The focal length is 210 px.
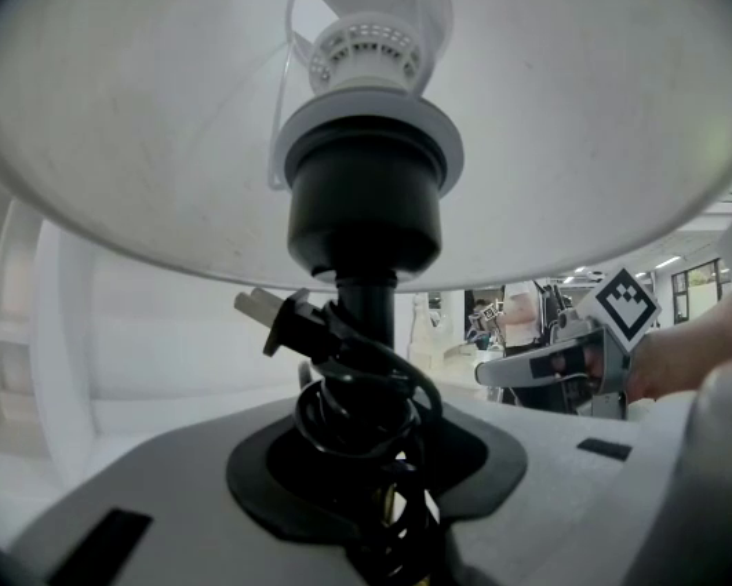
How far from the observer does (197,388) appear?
16.98 inches

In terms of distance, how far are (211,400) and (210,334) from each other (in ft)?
0.582

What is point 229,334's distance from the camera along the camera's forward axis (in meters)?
0.511

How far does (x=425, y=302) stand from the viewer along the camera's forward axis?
48.76 inches

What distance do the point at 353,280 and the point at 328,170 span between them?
4.5 centimetres

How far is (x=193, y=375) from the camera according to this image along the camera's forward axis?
0.429 meters

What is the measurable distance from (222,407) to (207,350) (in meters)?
0.159

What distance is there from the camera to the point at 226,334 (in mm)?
505

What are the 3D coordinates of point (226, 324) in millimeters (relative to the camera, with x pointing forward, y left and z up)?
(506, 378, -86)

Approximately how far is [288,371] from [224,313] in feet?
0.905

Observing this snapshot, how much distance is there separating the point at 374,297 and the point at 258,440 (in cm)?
6.7

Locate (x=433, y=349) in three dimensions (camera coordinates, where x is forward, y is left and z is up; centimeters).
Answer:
(120.7, -41.0, -34.7)

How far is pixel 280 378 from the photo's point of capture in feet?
2.022

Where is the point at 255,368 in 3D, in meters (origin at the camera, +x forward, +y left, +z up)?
(0.560, 0.327, -0.224)

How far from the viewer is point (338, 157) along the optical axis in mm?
72

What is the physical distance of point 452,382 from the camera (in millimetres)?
887

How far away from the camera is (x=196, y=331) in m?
0.446
